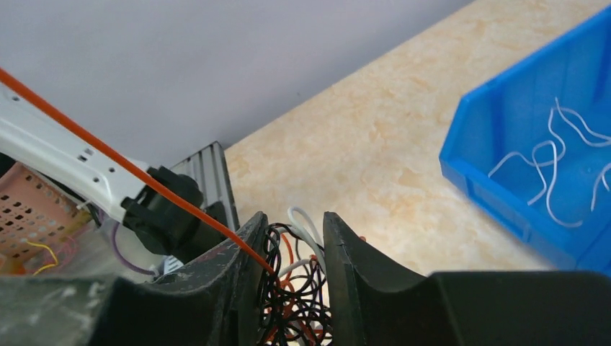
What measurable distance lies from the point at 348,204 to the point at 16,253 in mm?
715

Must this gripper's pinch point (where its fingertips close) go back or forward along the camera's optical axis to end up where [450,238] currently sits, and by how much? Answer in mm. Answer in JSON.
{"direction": "forward", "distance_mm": 179}

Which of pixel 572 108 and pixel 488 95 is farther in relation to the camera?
pixel 572 108

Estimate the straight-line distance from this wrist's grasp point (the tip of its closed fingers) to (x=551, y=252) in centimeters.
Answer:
22.5

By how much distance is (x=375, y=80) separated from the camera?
597 millimetres

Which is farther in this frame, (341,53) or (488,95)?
(341,53)

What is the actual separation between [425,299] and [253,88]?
0.66m

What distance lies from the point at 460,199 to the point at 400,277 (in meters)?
0.32

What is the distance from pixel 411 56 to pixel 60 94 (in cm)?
65.2

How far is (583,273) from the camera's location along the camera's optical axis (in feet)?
0.11

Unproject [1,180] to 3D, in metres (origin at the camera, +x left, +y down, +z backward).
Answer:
(0.558, 0.010, -0.566)

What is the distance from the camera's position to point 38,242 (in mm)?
654

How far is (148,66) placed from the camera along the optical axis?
22.43 inches

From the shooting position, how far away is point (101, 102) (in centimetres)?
57.9

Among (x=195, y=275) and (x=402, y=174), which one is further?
(x=402, y=174)

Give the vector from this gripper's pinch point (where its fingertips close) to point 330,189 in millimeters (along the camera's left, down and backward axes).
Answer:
(-40, 0, -305)

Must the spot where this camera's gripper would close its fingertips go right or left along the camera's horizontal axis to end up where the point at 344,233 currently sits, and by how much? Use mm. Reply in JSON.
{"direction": "right", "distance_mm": 18}

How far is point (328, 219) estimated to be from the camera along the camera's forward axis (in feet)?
0.43

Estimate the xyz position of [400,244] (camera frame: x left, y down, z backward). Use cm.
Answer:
(-10.6, 7.8, -34.7)

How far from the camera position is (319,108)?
0.62 m

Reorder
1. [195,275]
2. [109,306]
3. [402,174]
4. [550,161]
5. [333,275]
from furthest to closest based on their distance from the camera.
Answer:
1. [402,174]
2. [550,161]
3. [333,275]
4. [195,275]
5. [109,306]

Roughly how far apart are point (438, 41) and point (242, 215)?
0.49m

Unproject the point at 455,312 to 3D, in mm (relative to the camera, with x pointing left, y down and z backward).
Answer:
(-17, 15, -34)

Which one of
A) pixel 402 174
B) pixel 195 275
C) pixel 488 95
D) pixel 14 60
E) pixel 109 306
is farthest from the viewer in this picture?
pixel 14 60

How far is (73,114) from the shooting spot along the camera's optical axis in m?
0.58

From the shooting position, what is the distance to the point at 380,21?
0.66m

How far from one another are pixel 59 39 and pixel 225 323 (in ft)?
2.09
